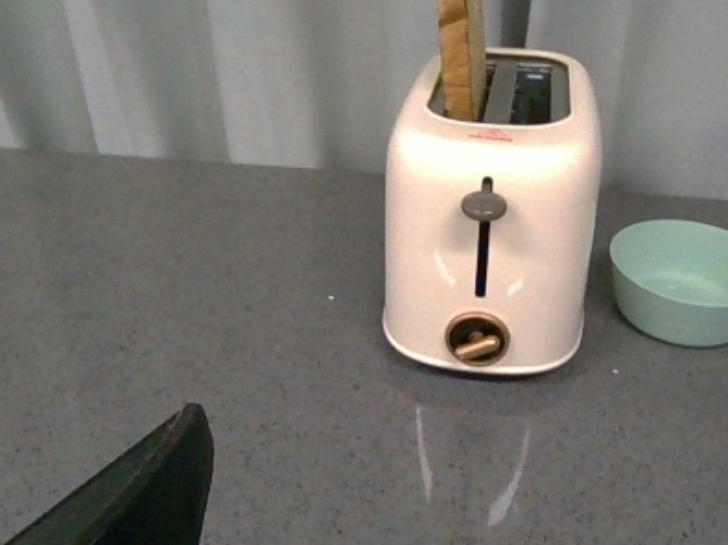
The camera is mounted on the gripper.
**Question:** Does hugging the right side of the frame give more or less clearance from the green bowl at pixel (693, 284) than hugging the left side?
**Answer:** less

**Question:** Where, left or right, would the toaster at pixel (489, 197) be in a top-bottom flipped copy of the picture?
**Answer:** right

